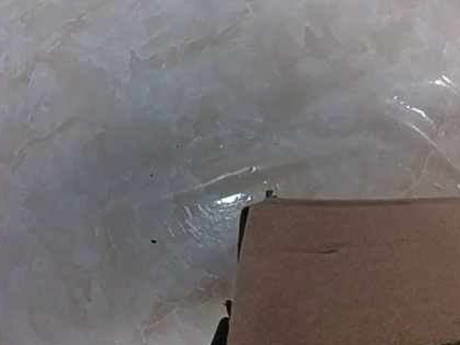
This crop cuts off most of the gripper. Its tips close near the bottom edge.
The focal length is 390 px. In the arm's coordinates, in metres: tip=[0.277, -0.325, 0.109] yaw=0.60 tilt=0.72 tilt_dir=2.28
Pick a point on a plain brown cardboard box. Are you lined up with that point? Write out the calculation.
Plain brown cardboard box: pixel (337, 268)
Going straight down, the gripper lands at: (261, 286)
Error right in the image: about 0.021 m
Error up in the image: about 0.018 m
Image right, in the arm's axes = (cos(yaw), sin(yaw)) = (cos(0.60), sin(0.60)) = (0.825, 0.565)
Image up, in the arm's axes = (-sin(yaw), cos(yaw)) = (-0.565, 0.825)
Move = error right * image right + error up * image up = 0.021 * (0.825, 0.565) + 0.018 * (-0.565, 0.825) = (0.007, 0.027) m
Target = tip + move = (0.277, -0.325) + (0.007, 0.027) = (0.284, -0.298) m
Length of the move = sqrt(0.007^2 + 0.027^2) = 0.028 m
Lined up (within 0.02 m)? 0.028 >= 0.02, so no
